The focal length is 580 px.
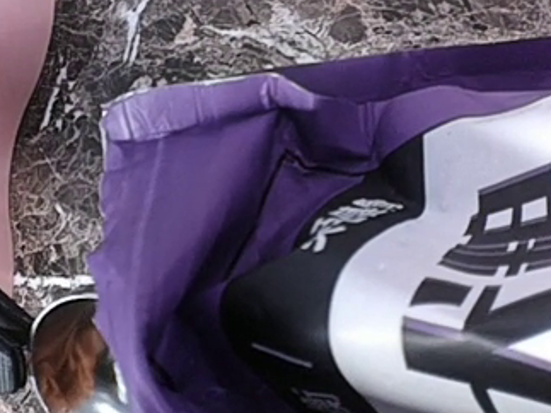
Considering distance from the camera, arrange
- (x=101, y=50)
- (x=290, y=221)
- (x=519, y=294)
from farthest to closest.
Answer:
(x=101, y=50), (x=290, y=221), (x=519, y=294)

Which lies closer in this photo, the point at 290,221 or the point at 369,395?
the point at 369,395

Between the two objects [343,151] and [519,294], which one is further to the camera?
[343,151]

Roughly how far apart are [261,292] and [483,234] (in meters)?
0.035

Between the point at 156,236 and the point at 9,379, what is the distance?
9.8 cm

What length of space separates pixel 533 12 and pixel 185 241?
0.548 ft

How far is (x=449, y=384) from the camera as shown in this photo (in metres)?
0.072

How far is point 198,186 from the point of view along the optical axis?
0.337 feet

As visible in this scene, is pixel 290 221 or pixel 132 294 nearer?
pixel 132 294

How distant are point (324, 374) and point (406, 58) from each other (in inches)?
5.81

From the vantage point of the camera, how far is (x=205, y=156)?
0.108 m

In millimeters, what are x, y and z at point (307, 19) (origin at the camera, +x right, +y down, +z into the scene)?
(14, -79, 241)

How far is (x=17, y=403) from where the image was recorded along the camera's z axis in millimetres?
312

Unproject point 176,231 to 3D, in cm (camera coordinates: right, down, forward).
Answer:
(-1.6, 0.4, 9.5)

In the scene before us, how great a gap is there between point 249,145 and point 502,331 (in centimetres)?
6.1

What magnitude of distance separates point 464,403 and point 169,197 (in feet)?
0.191

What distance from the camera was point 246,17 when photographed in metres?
0.256

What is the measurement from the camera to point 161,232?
0.094 metres

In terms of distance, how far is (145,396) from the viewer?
74mm

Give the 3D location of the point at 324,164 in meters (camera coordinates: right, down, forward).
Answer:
(0.010, -0.009, 0.122)

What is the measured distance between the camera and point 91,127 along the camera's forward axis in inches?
11.78

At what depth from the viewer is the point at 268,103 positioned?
115mm

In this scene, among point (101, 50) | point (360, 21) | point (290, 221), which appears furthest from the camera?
point (101, 50)
